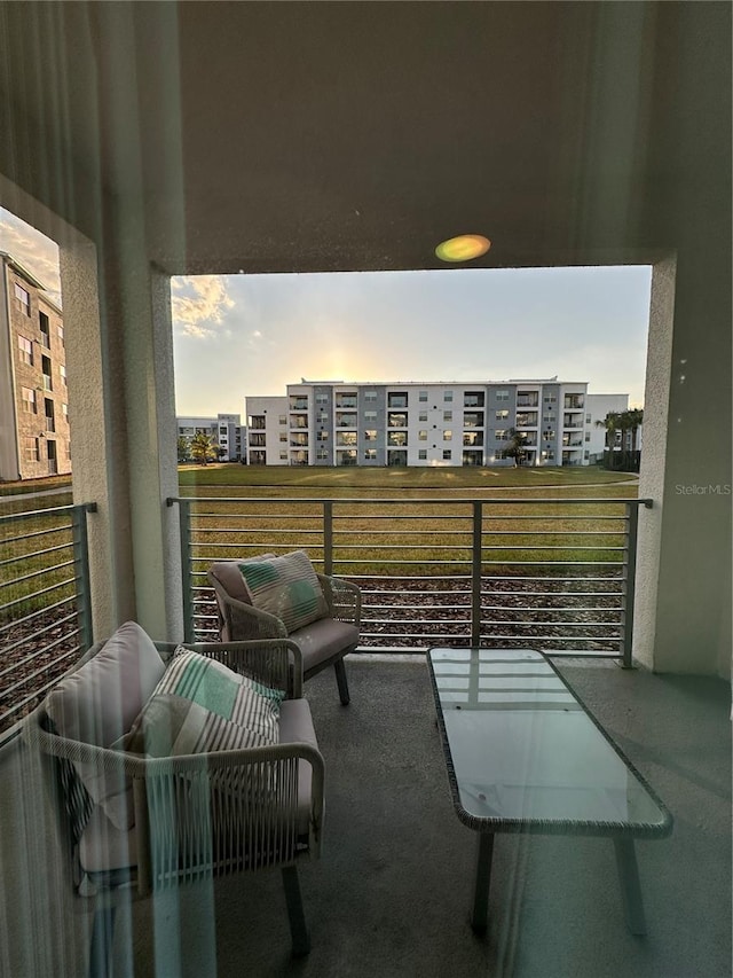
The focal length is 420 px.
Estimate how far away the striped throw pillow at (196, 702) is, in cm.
82.7
